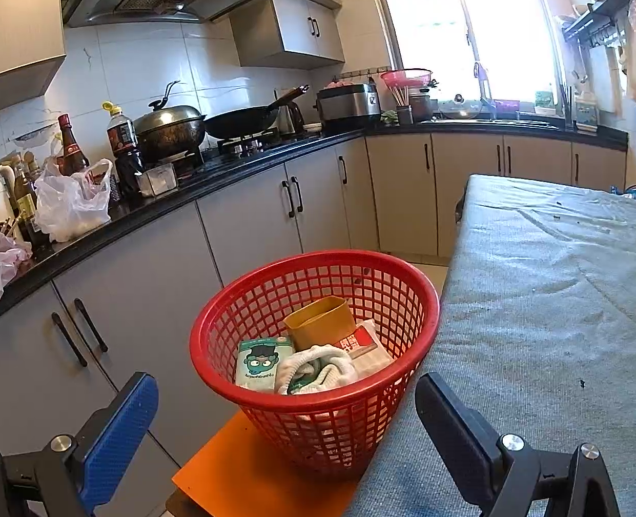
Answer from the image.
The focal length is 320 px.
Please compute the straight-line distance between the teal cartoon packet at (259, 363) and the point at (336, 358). 0.084 m
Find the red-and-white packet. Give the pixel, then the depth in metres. (363, 348), 0.260 m
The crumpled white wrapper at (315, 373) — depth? 0.227 m
